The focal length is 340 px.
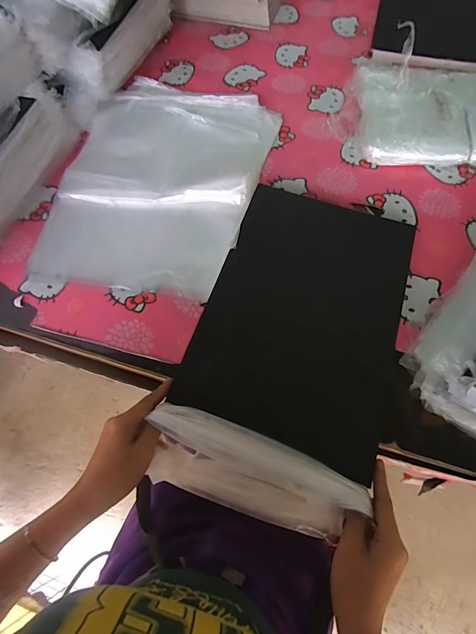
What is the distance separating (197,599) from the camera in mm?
324

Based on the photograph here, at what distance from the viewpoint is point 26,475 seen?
1245mm

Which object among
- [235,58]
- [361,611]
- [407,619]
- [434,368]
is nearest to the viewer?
[361,611]

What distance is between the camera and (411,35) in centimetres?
53.7

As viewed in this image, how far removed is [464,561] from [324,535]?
1133mm

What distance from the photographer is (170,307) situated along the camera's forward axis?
502 mm

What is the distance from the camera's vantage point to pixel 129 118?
0.663 metres

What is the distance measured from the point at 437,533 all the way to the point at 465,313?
105.4cm

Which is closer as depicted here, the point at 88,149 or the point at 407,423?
the point at 407,423

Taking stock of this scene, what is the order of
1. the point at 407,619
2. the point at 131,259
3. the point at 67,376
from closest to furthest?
the point at 131,259 < the point at 407,619 < the point at 67,376

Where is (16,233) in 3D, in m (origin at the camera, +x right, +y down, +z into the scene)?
(-0.367, -0.138, 0.570)

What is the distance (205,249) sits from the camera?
53.7 centimetres

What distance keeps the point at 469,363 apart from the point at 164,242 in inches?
17.65

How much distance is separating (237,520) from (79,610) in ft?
0.901

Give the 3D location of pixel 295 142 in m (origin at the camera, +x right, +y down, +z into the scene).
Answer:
(0.107, -0.325, 0.639)

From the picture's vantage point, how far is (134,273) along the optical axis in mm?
526

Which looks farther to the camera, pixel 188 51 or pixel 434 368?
pixel 188 51

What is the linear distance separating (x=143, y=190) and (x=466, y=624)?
1.532m

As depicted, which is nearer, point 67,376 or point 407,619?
point 407,619

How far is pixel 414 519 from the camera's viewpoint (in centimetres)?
112.3

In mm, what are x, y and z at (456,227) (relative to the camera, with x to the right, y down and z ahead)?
(349, -144, 550)

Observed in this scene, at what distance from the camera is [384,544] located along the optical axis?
32.7cm

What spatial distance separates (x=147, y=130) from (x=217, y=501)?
0.628 meters
